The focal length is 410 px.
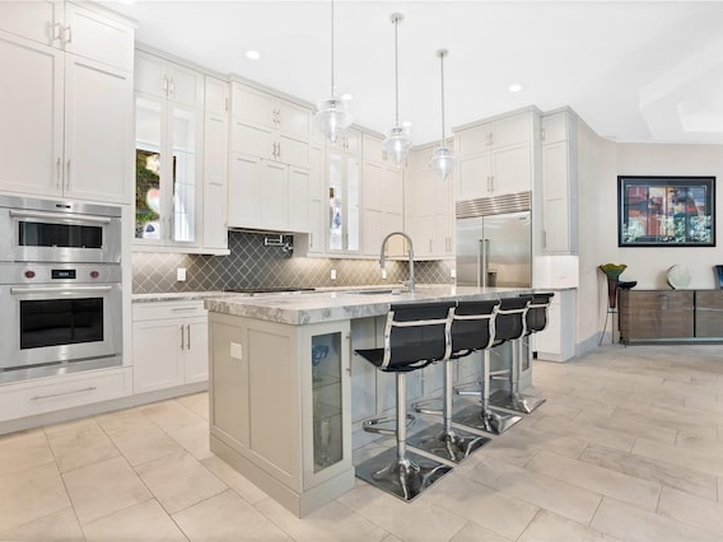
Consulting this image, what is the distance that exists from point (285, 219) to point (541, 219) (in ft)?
10.1

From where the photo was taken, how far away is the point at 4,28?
2.74 meters

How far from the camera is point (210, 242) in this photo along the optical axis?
4.01m

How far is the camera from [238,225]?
4177 millimetres

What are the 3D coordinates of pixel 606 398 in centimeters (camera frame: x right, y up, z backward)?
(205, -107, -338)

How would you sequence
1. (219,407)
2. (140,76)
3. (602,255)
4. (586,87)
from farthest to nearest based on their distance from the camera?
(602,255)
(586,87)
(140,76)
(219,407)

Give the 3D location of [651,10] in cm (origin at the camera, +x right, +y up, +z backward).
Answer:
(220, 198, -305)

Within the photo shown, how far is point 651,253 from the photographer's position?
6.27m

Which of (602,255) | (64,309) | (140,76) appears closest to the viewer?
(64,309)

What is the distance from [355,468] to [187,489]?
0.84 m

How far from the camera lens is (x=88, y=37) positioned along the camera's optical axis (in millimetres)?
3093

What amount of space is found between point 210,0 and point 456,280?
4120 mm

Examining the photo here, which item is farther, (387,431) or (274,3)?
(274,3)

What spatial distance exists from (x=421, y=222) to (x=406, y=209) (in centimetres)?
31

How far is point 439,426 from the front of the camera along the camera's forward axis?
2.79 metres

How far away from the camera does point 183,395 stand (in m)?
3.63

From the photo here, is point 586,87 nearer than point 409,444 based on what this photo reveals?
No

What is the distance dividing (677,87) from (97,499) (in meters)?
6.08

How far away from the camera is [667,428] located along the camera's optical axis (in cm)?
275

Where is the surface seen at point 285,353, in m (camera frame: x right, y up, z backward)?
(-0.34, -0.37, -1.84)

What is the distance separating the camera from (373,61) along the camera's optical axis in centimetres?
383

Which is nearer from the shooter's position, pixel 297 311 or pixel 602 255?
pixel 297 311

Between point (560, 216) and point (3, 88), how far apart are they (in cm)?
522
